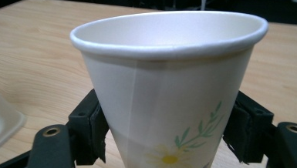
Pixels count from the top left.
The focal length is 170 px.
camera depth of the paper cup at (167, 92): 5 cm.
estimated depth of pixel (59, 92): 23 cm.
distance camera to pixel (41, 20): 42 cm.
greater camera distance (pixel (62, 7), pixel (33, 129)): Pixel (62, 7).
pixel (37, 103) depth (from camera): 22 cm.
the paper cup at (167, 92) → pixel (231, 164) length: 14 cm.
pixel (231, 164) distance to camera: 15 cm.
